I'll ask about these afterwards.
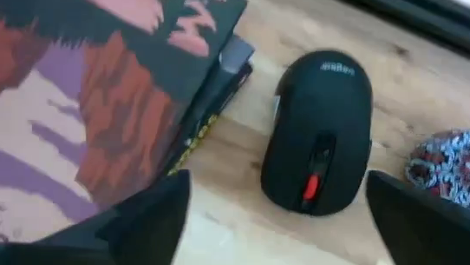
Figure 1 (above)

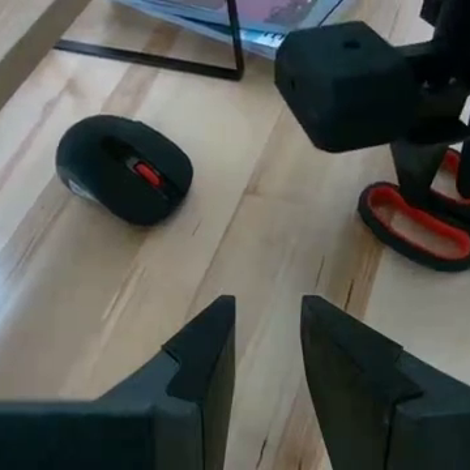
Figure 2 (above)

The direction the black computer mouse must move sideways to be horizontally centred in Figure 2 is right.
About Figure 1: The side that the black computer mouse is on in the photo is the right.
